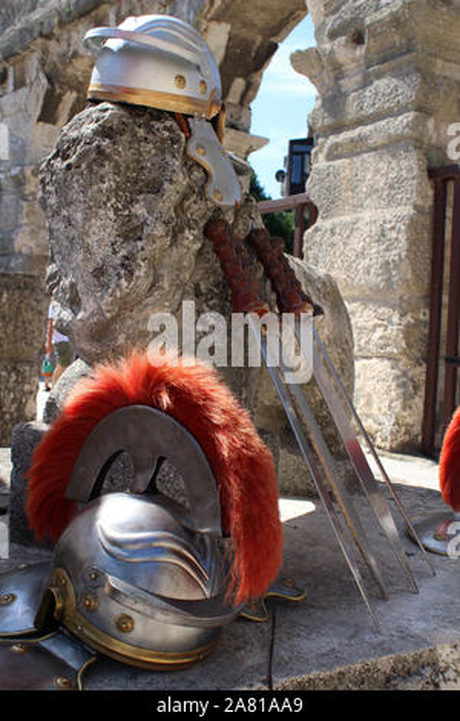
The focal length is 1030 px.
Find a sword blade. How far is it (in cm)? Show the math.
Pixel: (312, 468)
Edges: (250, 315), (379, 631)
Apparent span = sqrt((379 - 250)^2 + (631 - 315)^2) = 341 px
Actual span ≈ 48.4 cm
Distance from the camera = focal length * actual span / apparent span = 1030 * 48.4 / 341 = 146.2 cm
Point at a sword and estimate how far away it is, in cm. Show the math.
Pixel: (296, 419)
Edges: (216, 220), (376, 625)
Apparent span = sqrt((376 - 216)^2 + (625 - 220)^2) = 435 px
Actual span ≈ 66.7 cm
Distance from the camera = focal length * actual span / apparent span = 1030 * 66.7 / 435 = 157.9 cm
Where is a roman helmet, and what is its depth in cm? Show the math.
Pixel: (167, 86)
Edges: (120, 25), (239, 201)
Apparent span = sqrt((239 - 120)^2 + (201 - 25)^2) = 212 px
Actual span ≈ 32.2 cm
Distance from the camera = focal length * actual span / apparent span = 1030 * 32.2 / 212 = 156.4 cm
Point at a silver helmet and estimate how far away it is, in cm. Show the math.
Pixel: (143, 551)
Edges: (137, 407), (146, 665)
Apparent span = sqrt((146 - 137)^2 + (665 - 407)^2) = 258 px
Actual span ≈ 31.9 cm
Distance from the camera = focal length * actual span / apparent span = 1030 * 31.9 / 258 = 127.4 cm
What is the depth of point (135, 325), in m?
1.568
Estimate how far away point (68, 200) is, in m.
1.571
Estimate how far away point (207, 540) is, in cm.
131.1
